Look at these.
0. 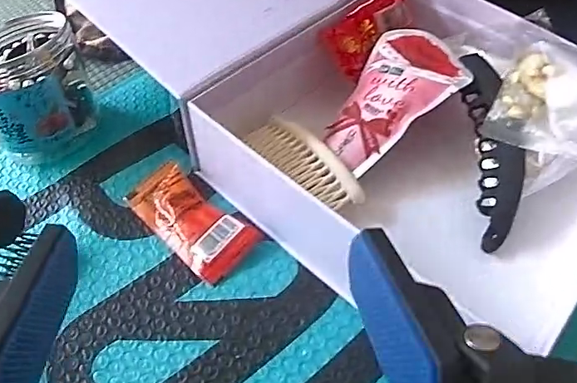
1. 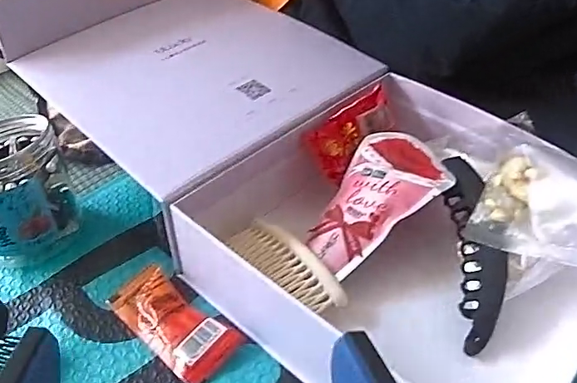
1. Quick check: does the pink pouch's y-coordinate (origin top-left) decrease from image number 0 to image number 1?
no
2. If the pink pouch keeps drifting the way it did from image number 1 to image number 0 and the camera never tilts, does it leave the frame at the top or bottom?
top
